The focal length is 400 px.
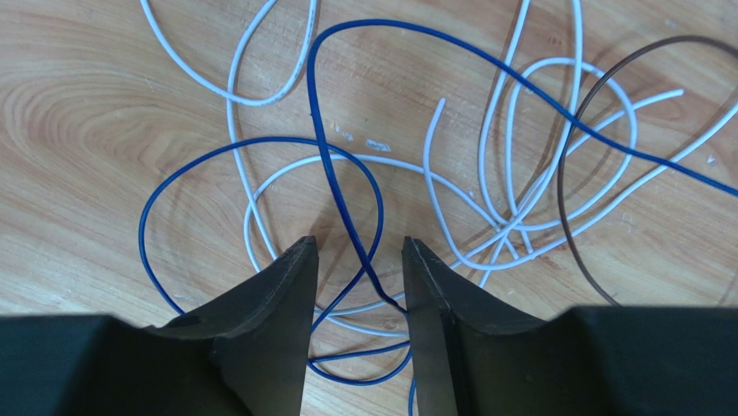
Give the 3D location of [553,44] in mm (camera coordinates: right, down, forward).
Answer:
(59, -52, 126)

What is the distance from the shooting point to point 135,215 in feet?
0.495

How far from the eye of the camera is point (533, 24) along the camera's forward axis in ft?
0.408

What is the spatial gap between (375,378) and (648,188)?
132 millimetres

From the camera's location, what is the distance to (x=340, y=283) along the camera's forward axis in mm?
160

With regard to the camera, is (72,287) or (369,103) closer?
(369,103)

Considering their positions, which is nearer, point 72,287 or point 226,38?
point 226,38

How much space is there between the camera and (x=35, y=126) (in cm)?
13.9

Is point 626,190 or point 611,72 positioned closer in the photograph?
point 611,72

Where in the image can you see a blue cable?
[341, 194]

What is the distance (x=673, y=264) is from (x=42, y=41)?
0.242m

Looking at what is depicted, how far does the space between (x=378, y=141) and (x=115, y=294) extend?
0.128 m

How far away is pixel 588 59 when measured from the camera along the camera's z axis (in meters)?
0.128

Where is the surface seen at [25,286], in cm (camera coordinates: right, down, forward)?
(-14.6, 3.3, 16.4)

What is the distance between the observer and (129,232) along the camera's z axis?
153mm

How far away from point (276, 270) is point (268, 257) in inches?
2.11

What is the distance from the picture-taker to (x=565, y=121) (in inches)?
5.32

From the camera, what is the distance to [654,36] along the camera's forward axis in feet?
0.410
